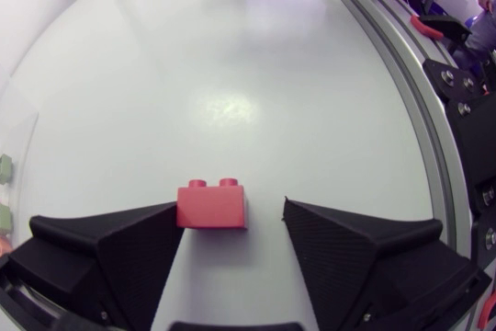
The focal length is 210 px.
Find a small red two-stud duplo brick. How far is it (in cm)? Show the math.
Pixel: (212, 204)
Edge pixels: (211, 186), (211, 228)
Apparent size = 228 - 186 = 42 px
Real size: about 2.0 cm
Distance from the camera = focal length * real size / apparent size = 210 * 2.0 / 42 = 10.0 cm
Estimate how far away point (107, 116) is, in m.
0.163
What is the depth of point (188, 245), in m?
0.114
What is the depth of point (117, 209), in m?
0.128
